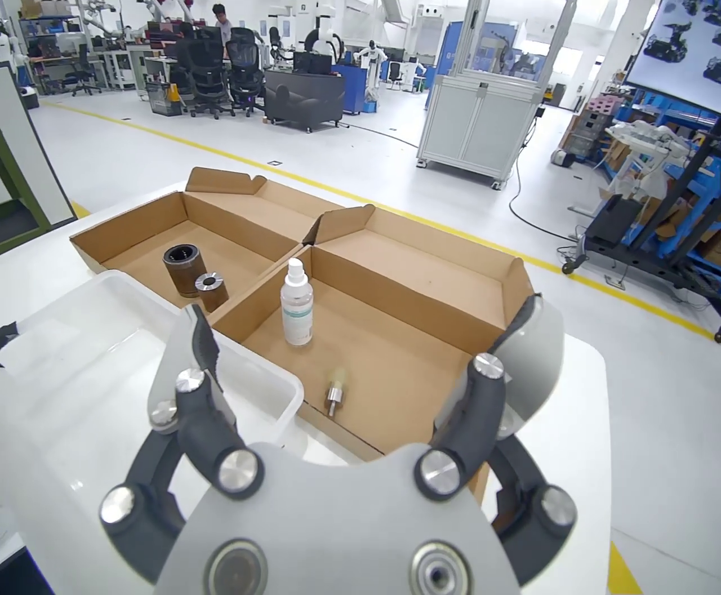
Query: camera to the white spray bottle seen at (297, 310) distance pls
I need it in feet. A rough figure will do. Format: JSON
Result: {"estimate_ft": 1}
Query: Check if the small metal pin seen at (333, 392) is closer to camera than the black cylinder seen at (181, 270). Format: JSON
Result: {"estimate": true}
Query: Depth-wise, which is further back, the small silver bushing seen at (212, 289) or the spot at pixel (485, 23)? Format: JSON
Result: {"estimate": "spot at pixel (485, 23)"}
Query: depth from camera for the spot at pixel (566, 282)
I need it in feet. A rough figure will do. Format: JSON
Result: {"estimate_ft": 5}
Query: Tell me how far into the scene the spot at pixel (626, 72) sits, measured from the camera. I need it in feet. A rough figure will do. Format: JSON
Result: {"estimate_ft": 11}
